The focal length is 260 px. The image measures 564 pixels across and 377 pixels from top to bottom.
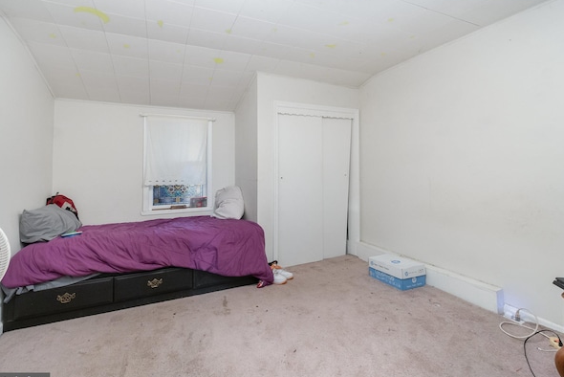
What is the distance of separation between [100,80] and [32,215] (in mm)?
1587

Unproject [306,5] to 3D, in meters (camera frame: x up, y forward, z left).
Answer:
(1.35, 1.90, -0.18)

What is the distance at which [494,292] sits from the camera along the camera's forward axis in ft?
6.54

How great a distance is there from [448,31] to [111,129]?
392 centimetres

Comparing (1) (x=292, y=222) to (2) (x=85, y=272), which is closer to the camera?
(2) (x=85, y=272)

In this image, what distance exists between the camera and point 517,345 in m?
1.60

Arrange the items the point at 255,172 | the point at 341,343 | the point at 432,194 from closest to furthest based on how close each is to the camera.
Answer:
the point at 341,343
the point at 432,194
the point at 255,172

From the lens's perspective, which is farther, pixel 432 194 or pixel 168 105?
pixel 168 105

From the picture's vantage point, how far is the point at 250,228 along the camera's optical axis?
2.70m

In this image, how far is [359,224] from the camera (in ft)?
11.6

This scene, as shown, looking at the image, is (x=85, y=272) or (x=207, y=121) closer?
(x=85, y=272)

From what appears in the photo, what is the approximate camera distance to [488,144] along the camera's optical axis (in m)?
2.10

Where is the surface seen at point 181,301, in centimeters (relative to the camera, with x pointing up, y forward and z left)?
(-102, 234, 90)

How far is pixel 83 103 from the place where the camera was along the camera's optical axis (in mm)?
3323

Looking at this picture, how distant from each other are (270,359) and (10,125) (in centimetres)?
258

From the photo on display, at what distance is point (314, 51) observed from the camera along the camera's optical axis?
8.54ft

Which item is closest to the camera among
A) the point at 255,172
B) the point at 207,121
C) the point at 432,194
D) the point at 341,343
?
the point at 341,343

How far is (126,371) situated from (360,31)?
2.98m

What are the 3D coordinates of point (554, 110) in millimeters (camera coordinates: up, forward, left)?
(544, 1741, -1906)

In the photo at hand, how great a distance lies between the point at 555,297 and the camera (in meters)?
1.75

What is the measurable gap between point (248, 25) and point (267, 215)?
1922 millimetres

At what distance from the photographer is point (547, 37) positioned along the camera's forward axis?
1.77 meters

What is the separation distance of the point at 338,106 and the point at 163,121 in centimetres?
241
